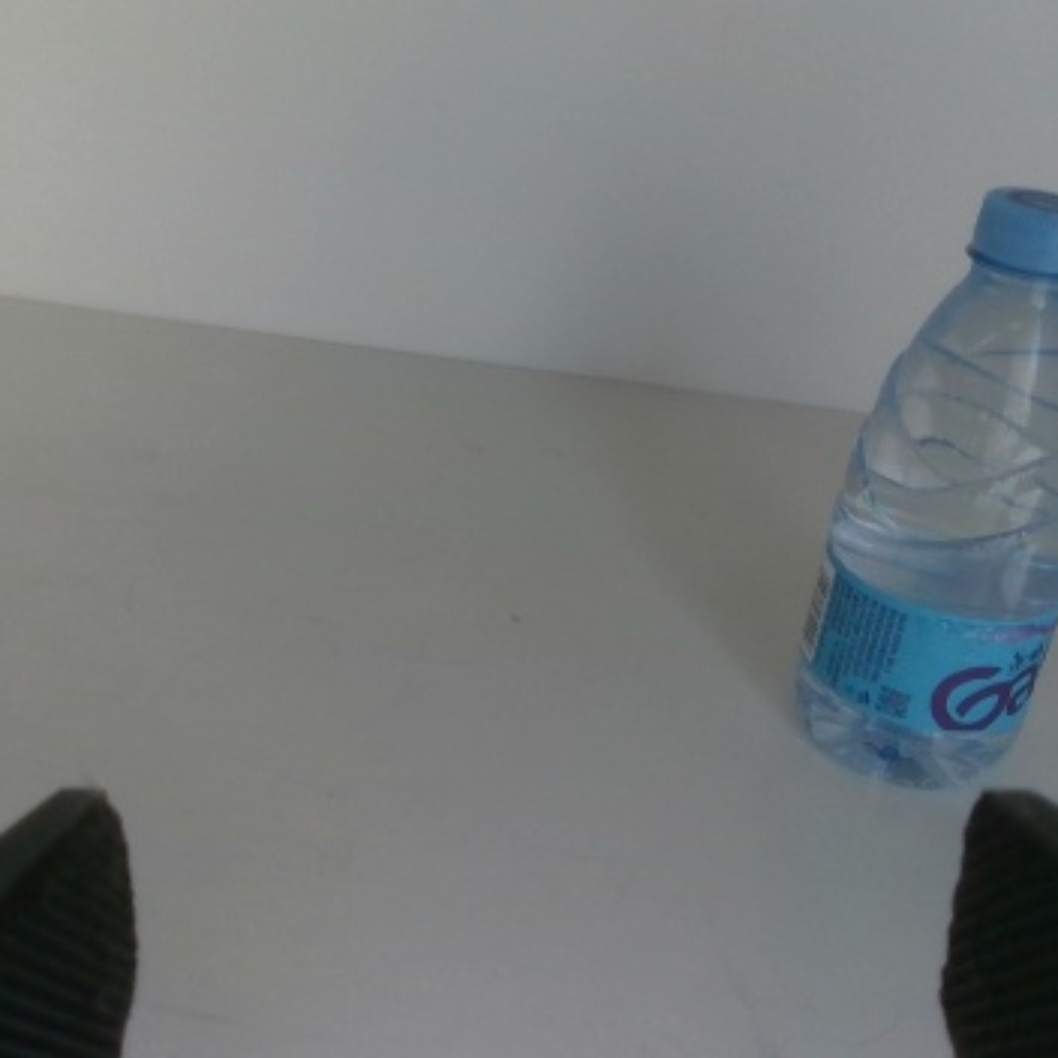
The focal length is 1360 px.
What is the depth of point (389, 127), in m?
0.596
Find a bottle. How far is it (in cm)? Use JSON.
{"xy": [963, 515], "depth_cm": 34.6}
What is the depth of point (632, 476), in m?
0.559
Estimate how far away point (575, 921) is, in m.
0.331
